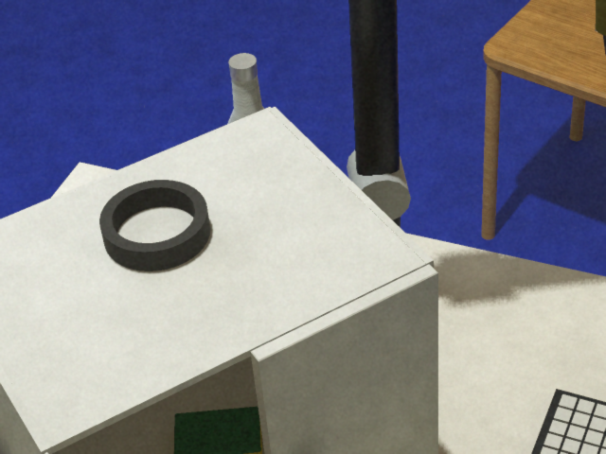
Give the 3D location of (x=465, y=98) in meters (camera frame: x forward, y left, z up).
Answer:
(3.067, -0.377, 0.298)

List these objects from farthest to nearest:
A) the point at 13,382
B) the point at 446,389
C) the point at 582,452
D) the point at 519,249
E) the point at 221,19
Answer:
the point at 221,19
the point at 519,249
the point at 446,389
the point at 582,452
the point at 13,382

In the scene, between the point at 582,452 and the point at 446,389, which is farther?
the point at 446,389

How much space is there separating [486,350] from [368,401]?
0.33 meters

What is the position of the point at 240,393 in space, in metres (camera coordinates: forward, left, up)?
(1.465, 0.069, -0.185)

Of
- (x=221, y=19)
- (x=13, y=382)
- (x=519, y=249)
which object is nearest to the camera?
(x=13, y=382)

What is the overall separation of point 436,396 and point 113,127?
6.374 feet

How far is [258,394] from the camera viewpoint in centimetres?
113.4

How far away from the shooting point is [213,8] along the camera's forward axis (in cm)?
342.8

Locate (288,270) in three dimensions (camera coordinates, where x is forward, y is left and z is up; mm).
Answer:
(1168, 13, -39)

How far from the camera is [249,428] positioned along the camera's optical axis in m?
1.40

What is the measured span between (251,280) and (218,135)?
0.698 feet

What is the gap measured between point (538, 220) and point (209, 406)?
1.43 meters

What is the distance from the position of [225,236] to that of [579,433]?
1.481 feet

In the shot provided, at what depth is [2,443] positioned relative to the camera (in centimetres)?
130.1

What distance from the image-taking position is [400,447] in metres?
1.28

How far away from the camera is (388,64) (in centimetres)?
134.5

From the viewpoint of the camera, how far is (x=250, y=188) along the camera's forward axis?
4.118 feet

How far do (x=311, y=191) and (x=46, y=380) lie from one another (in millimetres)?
313

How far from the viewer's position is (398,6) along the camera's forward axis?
3.38m

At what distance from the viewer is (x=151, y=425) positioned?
4.727 ft

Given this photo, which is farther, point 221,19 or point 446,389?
point 221,19
